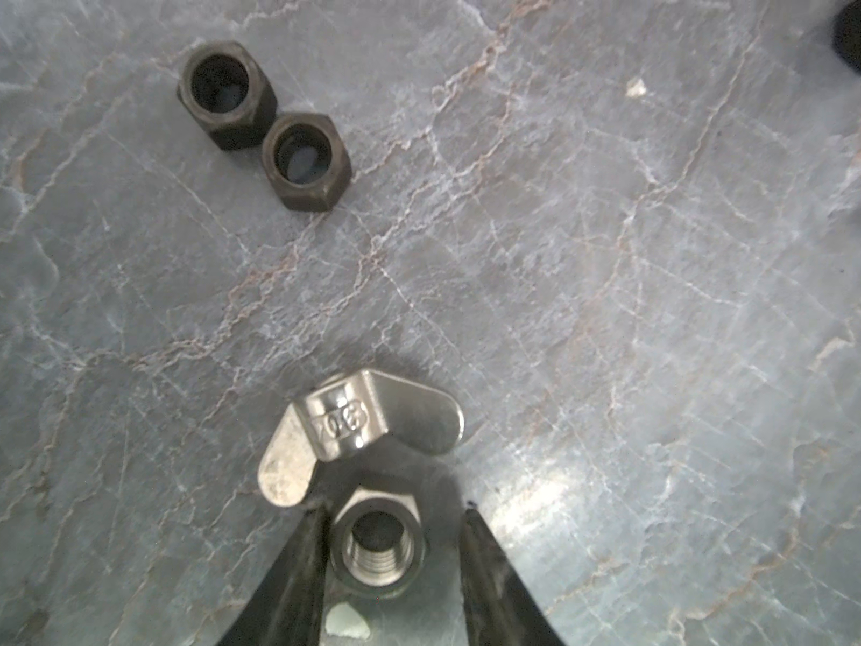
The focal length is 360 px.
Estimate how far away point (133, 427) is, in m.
0.098
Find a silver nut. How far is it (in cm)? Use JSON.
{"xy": [376, 541], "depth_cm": 9.8}
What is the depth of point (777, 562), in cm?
10.2
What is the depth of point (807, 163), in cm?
10.7
